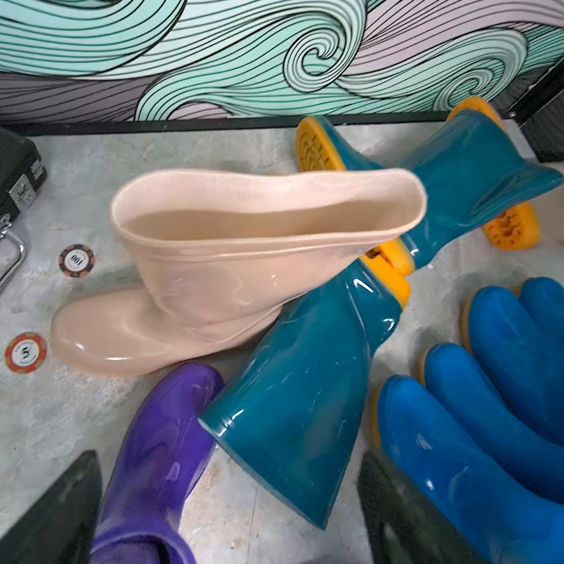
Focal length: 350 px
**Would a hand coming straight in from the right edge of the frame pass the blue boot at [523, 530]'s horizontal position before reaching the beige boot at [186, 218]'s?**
yes

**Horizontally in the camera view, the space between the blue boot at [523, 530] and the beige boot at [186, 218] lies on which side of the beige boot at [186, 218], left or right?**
right

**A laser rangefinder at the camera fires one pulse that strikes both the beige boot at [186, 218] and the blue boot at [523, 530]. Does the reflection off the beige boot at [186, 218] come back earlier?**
yes

